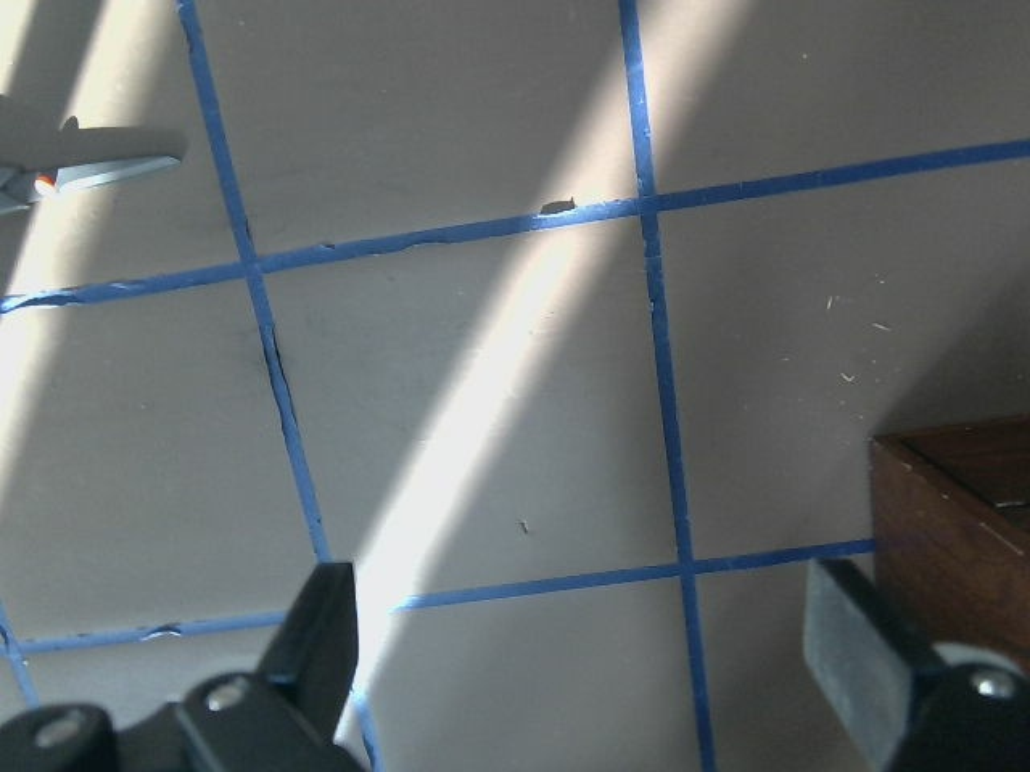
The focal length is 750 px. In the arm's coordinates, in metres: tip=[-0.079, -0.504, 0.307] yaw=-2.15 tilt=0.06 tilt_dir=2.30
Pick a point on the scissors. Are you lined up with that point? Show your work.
Scissors: at (23, 185)
Going straight down, the gripper lands at: (565, 317)
Offset right in the image ≈ -0.313 m
Offset up in the image ≈ 0.083 m
Image right, in the arm's axes = (cos(yaw), sin(yaw)) = (cos(-2.15), sin(-2.15)) = (-0.547, -0.837)
Image up, in the arm's axes = (-sin(yaw), cos(yaw)) = (0.837, -0.547)
Move = offset right × image right + offset up × image up = -0.313 × (-0.547, -0.837) + 0.083 × (0.837, -0.547) = (0.241, 0.217) m
Target = tip + move = (-0.079, -0.504) + (0.241, 0.217) = (0.162, -0.287) m
Distance to move = √(0.241² + 0.217²) = 0.324 m
Lined up (within 0.02 m)? 0.324 ≥ 0.02, so no
